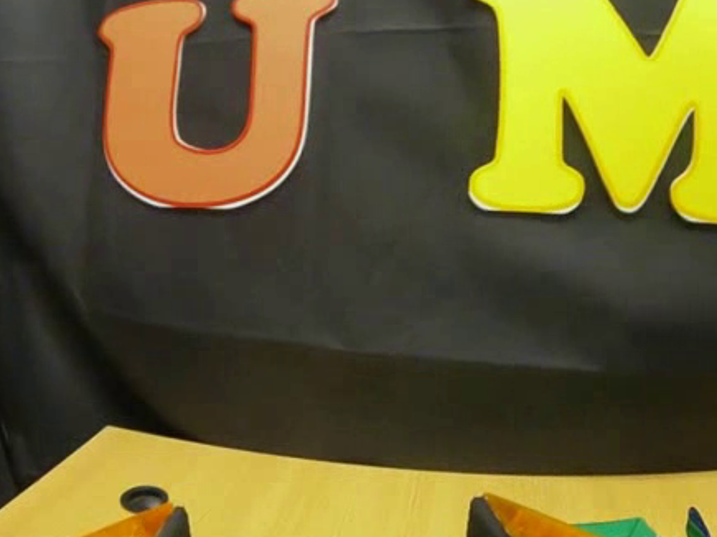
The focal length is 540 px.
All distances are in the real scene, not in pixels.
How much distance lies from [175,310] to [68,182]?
0.21 metres

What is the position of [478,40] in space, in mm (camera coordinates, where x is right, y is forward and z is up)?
(113, 441, 241)

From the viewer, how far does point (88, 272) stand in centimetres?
55.8

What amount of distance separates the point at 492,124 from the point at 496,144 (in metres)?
0.02

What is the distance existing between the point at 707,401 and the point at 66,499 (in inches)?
27.59

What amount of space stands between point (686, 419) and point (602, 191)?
29.8 centimetres

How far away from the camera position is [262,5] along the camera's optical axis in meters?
0.47

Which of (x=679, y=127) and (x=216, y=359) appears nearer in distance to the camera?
(x=679, y=127)

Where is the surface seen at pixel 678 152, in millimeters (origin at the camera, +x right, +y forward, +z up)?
(293, 410, 120)

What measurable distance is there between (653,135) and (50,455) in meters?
0.88

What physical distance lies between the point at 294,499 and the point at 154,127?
47.8cm

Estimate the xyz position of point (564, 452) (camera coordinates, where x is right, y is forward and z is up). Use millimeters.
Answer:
(227, 517, -229)

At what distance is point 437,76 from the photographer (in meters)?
0.46

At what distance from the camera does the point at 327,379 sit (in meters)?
0.55

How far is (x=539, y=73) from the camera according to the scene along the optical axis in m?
0.43

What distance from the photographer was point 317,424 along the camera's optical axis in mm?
564

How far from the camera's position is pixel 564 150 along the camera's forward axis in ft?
1.45

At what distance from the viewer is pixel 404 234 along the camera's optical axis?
0.49m

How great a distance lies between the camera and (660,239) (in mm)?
434
